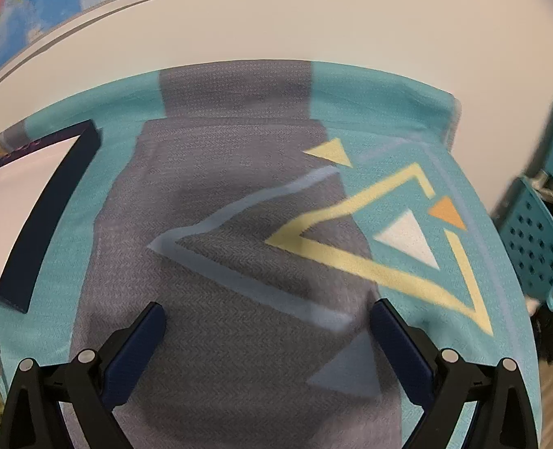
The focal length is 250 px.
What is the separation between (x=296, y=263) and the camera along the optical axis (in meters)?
0.125

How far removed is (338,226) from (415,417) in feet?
0.367

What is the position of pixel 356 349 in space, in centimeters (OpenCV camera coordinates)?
(3.7, 5.7, 9.9)

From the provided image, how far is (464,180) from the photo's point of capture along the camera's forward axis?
176mm

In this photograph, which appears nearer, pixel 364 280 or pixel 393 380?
pixel 393 380

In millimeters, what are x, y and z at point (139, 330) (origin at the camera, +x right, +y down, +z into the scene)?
(-52, 40, 79)

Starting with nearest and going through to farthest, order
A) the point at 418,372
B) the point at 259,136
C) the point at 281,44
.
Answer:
the point at 418,372 < the point at 259,136 < the point at 281,44

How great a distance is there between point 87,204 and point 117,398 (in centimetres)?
15.6

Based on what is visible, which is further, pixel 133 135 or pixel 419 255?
pixel 133 135

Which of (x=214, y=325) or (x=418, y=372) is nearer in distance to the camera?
(x=418, y=372)

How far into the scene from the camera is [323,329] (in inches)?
4.17

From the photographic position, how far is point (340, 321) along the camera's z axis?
0.108m

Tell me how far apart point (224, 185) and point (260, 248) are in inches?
2.14

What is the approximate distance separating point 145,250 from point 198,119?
148 mm

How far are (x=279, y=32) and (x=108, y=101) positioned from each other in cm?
21.4

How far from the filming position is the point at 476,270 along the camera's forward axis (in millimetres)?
121

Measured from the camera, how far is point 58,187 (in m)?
0.141

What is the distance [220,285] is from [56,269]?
0.395ft

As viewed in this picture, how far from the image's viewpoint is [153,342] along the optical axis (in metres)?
0.088

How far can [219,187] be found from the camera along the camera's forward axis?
0.519ft

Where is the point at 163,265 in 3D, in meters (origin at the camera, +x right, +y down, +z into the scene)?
(-0.061, 0.022, 0.123)

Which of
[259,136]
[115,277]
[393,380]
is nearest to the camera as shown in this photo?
[393,380]

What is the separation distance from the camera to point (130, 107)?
23.6 centimetres
